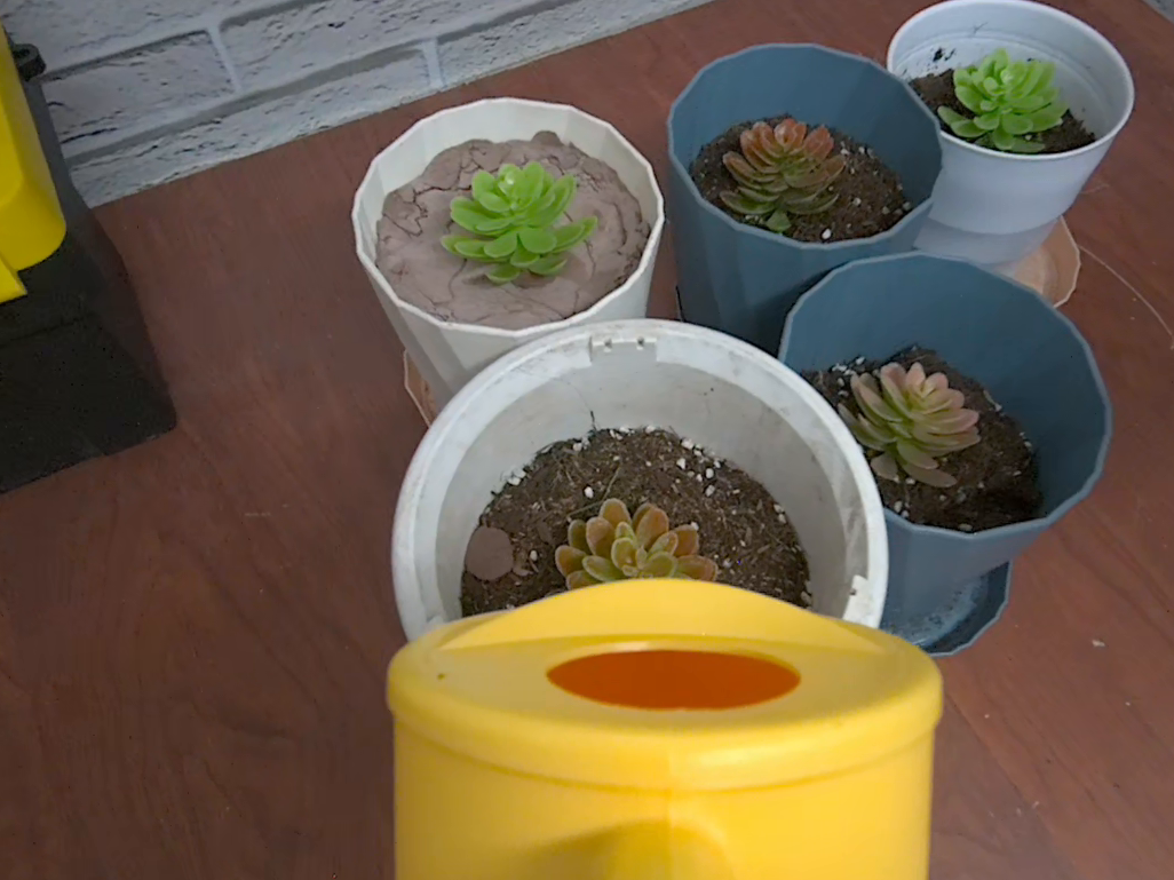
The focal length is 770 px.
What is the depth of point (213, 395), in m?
0.441
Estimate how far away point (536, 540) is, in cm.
30.5
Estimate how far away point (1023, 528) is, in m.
0.286
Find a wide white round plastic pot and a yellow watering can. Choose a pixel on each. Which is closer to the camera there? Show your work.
Wide white round plastic pot: at (452, 348), depth ≈ 32.7 cm
Yellow watering can: at (658, 743), depth ≈ 7.5 cm
Compare the depths: 7.5 < 32.7
Closer to the camera: yellow watering can
